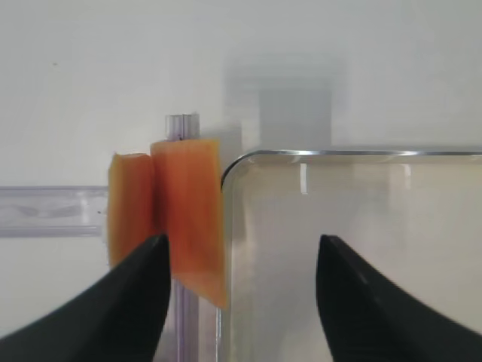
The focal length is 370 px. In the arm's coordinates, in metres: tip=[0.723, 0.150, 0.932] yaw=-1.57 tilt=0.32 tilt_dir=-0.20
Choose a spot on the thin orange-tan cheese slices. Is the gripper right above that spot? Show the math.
Thin orange-tan cheese slices: at (167, 215)
Going straight down, the gripper lands at: (228, 193)
Error right in the picture ~ -0.038 m
Error up in the picture ~ -0.007 m
Picture right, in the arm's axes = (cos(yaw), sin(yaw)) = (cos(-1.57), sin(-1.57)) = (0.001, -1.000)
Picture up, in the arm's axes = (-sin(yaw), cos(yaw)) = (1.000, 0.001)
Move = error right * picture right + error up * picture up = -0.038 * (0.001, -1.000) + (-0.007) * (1.000, 0.001) = (-0.007, 0.038) m
Target = tip + move = (0.723, 0.150) + (-0.007, 0.038) = (0.716, 0.188) m
Distance to move = sqrt((-0.007)**2 + 0.038**2) = 0.039 m
Lined up (within 0.02 m)? 0.039 >= 0.02, so no
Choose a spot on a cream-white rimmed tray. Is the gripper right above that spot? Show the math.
Cream-white rimmed tray: at (248, 160)
Going straight down, the gripper lands at: (228, 193)
Error right in the picture ~ 0.014 m
Error up in the picture ~ 0.023 m
Picture right, in the arm's axes = (cos(yaw), sin(yaw)) = (cos(-1.57), sin(-1.57)) = (0.001, -1.000)
Picture up, in the arm's axes = (-sin(yaw), cos(yaw)) = (1.000, 0.001)
Move = error right * picture right + error up * picture up = 0.014 * (0.001, -1.000) + 0.023 * (1.000, 0.001) = (0.023, -0.014) m
Target = tip + move = (0.723, 0.150) + (0.023, -0.014) = (0.746, 0.136) m
Distance to move = sqrt(0.023**2 + (-0.014)**2) = 0.027 m
Lined up (within 0.02 m)? 0.027 >= 0.02, so no
